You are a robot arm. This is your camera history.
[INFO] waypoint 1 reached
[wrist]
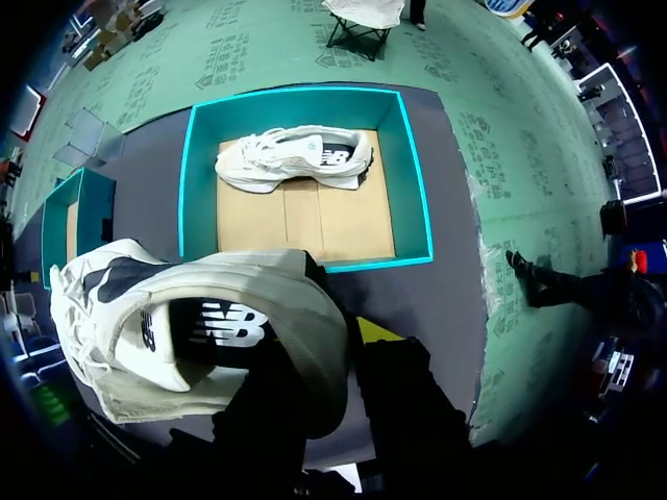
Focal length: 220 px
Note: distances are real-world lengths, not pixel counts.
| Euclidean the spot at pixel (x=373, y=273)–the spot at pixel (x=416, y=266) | 0.3 ft |
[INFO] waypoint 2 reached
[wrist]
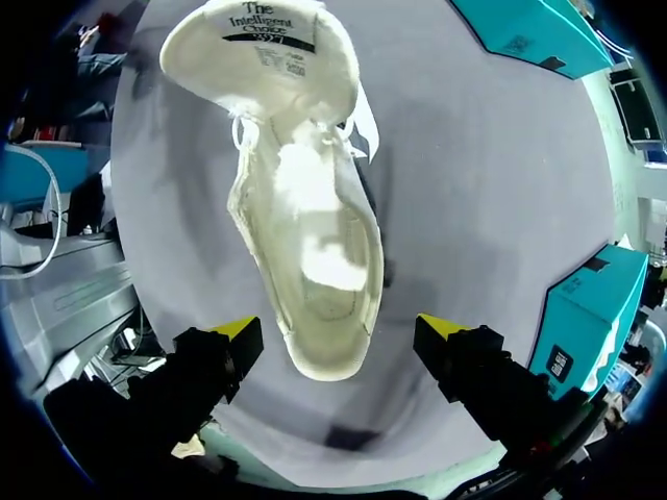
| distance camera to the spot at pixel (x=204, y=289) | 0.7 ft |
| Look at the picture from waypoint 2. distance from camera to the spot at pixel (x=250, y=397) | 0.8 ft |
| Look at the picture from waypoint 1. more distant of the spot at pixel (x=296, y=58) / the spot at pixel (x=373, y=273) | the spot at pixel (x=296, y=58) |
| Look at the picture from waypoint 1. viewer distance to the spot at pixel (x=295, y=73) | 4.2 ft |
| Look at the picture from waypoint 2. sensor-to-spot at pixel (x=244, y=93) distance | 0.3 ft |
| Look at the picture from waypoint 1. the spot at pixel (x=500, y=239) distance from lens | 4.5 ft |
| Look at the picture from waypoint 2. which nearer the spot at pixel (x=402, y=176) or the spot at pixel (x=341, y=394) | the spot at pixel (x=402, y=176) |
